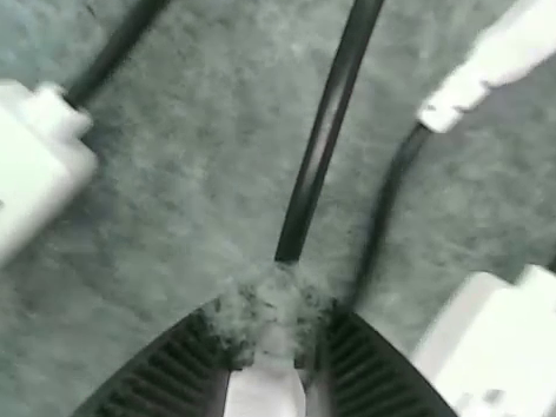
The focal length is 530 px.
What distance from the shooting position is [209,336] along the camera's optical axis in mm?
112

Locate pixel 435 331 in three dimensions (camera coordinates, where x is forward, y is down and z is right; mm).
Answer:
(135, 32, 41)

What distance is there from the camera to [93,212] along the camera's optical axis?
0.443ft

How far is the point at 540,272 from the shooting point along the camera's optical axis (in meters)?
0.120

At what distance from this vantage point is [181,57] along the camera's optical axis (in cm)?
12.2

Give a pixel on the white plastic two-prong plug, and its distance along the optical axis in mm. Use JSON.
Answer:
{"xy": [263, 414], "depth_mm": 118}

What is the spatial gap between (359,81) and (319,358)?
0.062 meters

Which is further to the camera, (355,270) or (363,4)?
(355,270)

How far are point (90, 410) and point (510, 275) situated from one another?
0.331 feet

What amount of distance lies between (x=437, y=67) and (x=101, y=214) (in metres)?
0.088

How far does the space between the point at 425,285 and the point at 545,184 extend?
0.125ft

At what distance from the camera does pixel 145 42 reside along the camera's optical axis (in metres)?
0.122

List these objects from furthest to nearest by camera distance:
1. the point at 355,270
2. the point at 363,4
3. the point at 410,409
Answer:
the point at 355,270 > the point at 363,4 > the point at 410,409

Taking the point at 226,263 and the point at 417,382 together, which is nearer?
the point at 417,382

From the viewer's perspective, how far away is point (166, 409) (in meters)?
0.091

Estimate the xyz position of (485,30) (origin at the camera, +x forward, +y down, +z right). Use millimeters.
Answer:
(115, -39, 45)

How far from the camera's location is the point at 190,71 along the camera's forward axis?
12.3 cm

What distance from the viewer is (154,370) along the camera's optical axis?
0.098m
